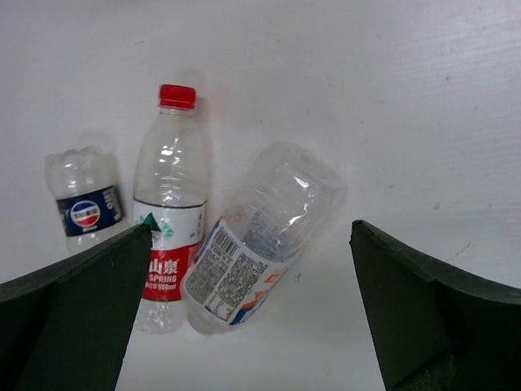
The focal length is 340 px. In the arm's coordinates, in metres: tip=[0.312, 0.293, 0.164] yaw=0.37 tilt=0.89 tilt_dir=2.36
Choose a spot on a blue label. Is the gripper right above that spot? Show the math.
Blue label: pixel (92, 212)
Spot straight below the gripper: (339, 193)
Offset right in the image ≈ -0.240 m
Offset up in the image ≈ -0.024 m
Image right, in the arm's axes = (cos(yaw), sin(yaw)) = (cos(0.37), sin(0.37)) = (0.932, 0.362)
Image up, in the arm's axes = (-sin(yaw), cos(yaw)) = (-0.362, 0.932)
Move = offset right × image right + offset up × image up = -0.240 × (0.932, 0.362) + (-0.024) × (-0.362, 0.932) = (-0.215, -0.109) m
Goal = tip + move = (0.312, 0.293) + (-0.215, -0.109) = (0.097, 0.184) m
Length of the move = √((-0.215)² + (-0.109)²) = 0.241 m
Lined up (within 0.02 m)? 0.241 ≥ 0.02, so no
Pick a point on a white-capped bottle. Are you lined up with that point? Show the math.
White-capped bottle: pixel (82, 187)
Spot straight below the gripper: (339, 193)
Offset right in the image ≈ -0.248 m
Offset up in the image ≈ 0.003 m
Image right, in the arm's axes = (cos(yaw), sin(yaw)) = (cos(0.37), sin(0.37)) = (0.932, 0.362)
Image up, in the arm's axes = (-sin(yaw), cos(yaw)) = (-0.362, 0.932)
Move = offset right × image right + offset up × image up = -0.248 × (0.932, 0.362) + 0.003 × (-0.362, 0.932) = (-0.232, -0.087) m
Goal = tip + move = (0.312, 0.293) + (-0.232, -0.087) = (0.080, 0.206) m
Length of the move = √((-0.232)² + (-0.087)²) = 0.248 m
Lined up (within 0.02 m)? 0.248 ≥ 0.02, so no
